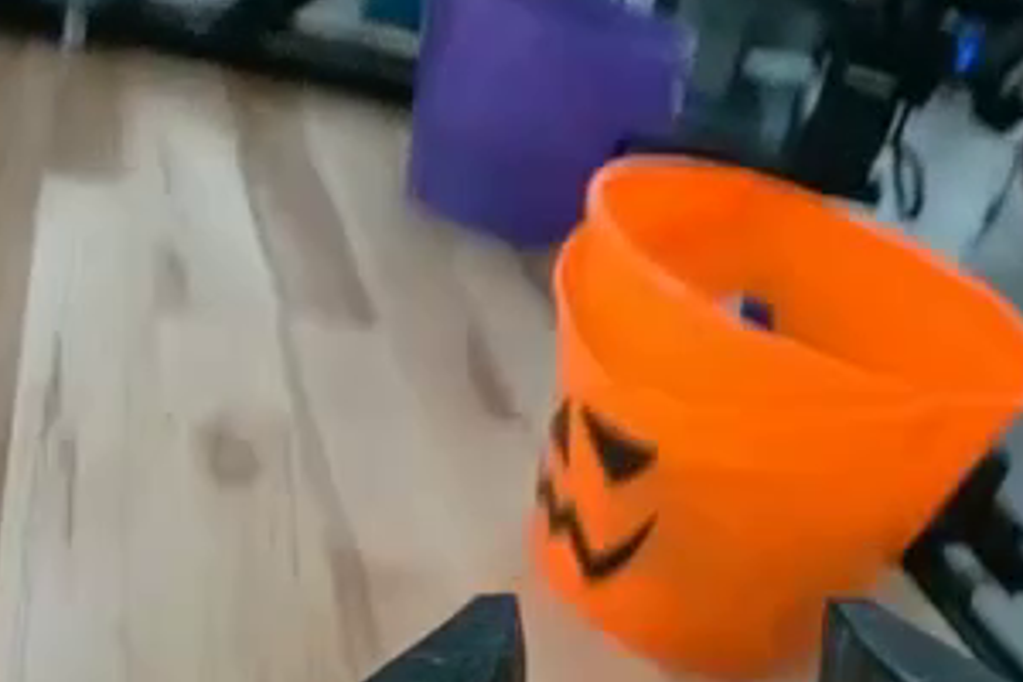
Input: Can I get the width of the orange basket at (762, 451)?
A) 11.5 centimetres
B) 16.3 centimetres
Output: A
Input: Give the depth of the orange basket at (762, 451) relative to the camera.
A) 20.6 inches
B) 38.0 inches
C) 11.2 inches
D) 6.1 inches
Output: C
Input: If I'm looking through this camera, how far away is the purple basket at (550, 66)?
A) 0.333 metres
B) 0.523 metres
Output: B
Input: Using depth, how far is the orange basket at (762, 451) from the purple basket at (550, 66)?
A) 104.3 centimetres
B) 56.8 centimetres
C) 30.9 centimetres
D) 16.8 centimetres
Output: C
